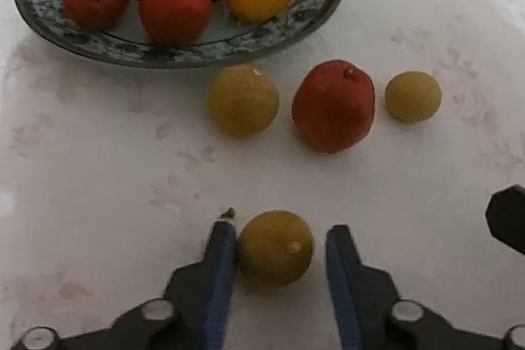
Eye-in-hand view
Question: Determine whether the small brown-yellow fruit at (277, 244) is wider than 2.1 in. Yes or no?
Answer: No

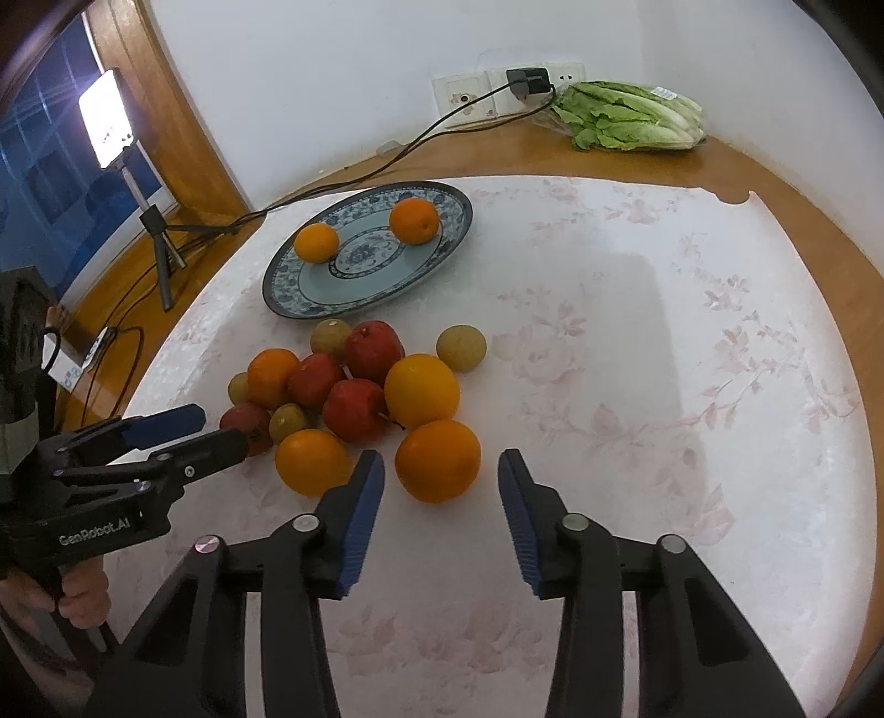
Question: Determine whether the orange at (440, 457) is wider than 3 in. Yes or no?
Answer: No

